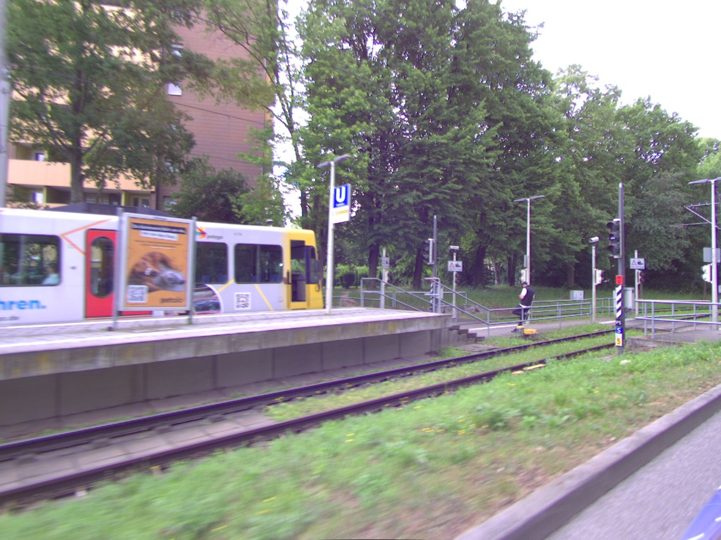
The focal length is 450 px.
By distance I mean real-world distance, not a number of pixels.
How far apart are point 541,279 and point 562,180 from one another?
54.7 ft

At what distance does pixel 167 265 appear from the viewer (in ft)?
30.7

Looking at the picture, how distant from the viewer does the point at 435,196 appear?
23384 millimetres

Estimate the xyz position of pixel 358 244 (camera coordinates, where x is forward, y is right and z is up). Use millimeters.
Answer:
(27158, -119, 1486)

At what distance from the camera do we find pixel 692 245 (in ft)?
139

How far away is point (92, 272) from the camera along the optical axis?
35.4 ft

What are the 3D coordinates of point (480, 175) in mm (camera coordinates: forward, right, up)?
(22744, 6171, 4659)

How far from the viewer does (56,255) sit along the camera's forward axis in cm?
1045

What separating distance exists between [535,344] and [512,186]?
54.4ft

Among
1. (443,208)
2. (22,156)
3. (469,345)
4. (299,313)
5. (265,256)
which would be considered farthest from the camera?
(22,156)

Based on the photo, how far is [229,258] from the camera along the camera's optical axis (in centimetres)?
1265

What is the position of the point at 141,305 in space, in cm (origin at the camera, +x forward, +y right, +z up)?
(904, -434, -67)

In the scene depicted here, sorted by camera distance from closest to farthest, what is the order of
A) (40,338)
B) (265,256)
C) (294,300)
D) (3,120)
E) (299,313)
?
(3,120) < (40,338) < (299,313) < (294,300) < (265,256)

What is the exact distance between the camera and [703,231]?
3789 cm

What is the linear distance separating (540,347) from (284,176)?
1399cm

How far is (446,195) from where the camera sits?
24004 millimetres

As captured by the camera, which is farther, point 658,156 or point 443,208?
point 658,156

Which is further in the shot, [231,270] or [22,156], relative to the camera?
[22,156]

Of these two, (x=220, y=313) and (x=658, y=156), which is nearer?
(x=220, y=313)

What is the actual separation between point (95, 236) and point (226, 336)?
5.37 metres

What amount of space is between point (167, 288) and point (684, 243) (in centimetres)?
4470

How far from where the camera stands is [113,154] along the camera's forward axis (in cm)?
2224

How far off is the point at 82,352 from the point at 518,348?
10.2 meters
